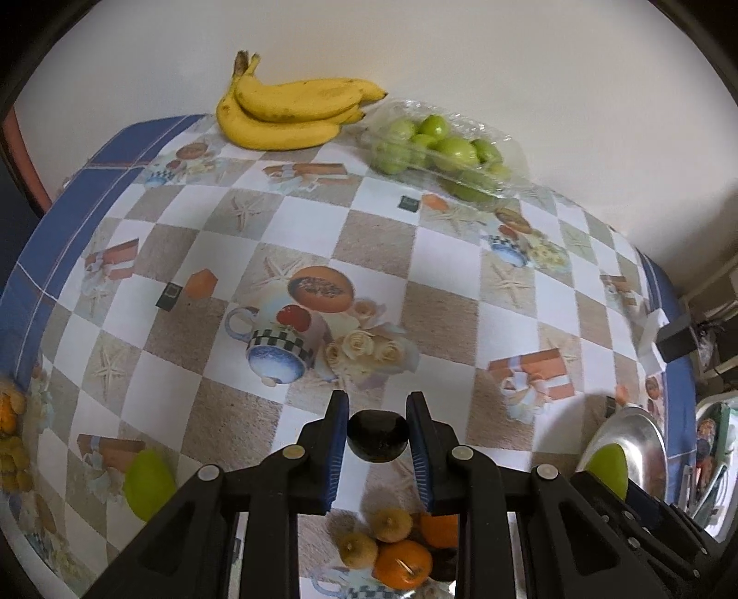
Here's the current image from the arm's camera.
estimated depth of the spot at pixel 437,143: 26.4 centimetres
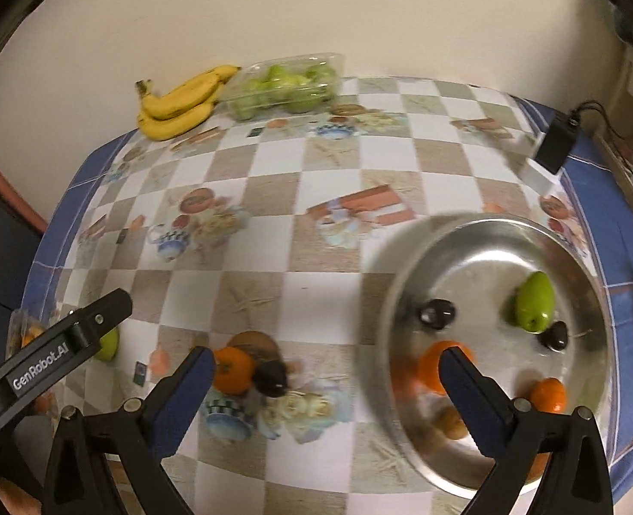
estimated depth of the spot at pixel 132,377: 21.2 centimetres
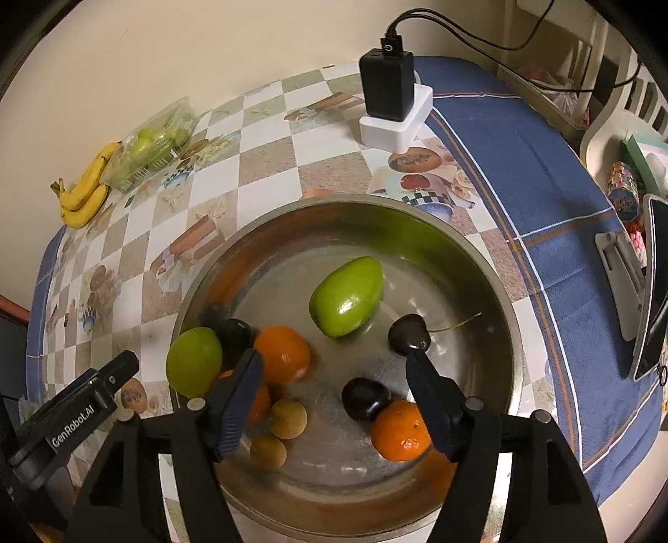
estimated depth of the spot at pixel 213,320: 18.5 centimetres
